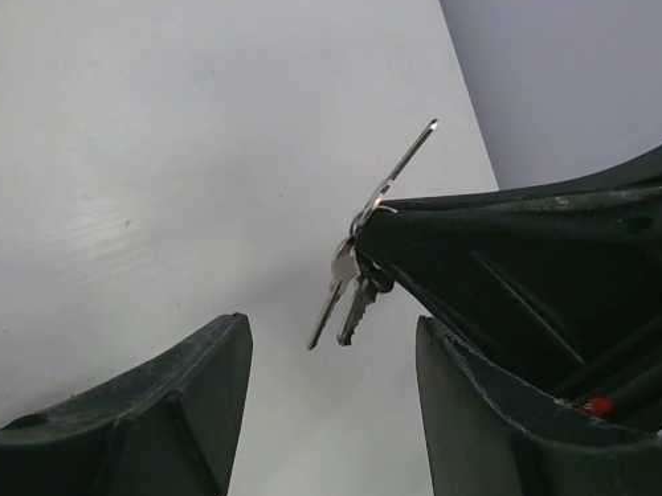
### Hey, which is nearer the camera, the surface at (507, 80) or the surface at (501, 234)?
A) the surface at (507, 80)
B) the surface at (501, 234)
B) the surface at (501, 234)

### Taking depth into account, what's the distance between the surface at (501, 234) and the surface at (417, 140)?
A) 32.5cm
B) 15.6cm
A) 32.5cm

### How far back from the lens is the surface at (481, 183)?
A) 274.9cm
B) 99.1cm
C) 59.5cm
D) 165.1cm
C) 59.5cm

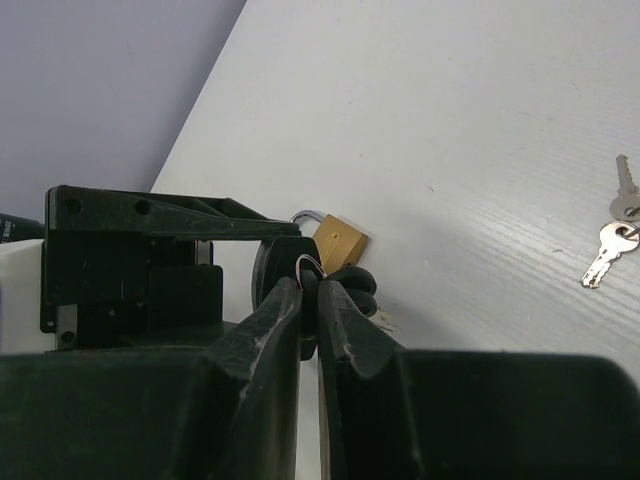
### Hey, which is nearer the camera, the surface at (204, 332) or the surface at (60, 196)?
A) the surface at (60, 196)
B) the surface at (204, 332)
A) the surface at (60, 196)

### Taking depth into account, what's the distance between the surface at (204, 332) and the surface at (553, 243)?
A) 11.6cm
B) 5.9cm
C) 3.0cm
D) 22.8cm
D) 22.8cm

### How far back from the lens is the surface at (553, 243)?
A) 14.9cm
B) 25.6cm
B) 25.6cm

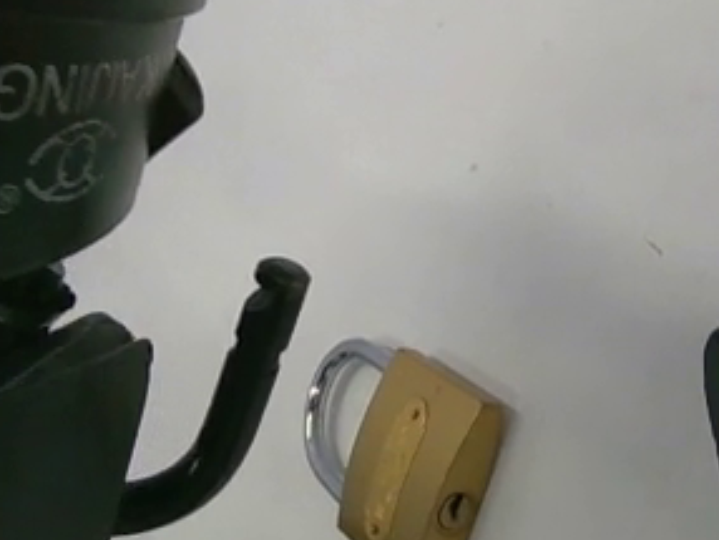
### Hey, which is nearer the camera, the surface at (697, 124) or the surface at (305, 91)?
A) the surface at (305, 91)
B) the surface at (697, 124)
B) the surface at (697, 124)

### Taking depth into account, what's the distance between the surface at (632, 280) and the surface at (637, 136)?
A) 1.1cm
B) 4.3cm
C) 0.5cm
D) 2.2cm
B) 4.3cm

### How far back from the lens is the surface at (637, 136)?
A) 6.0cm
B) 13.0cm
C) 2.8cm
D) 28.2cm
D) 28.2cm

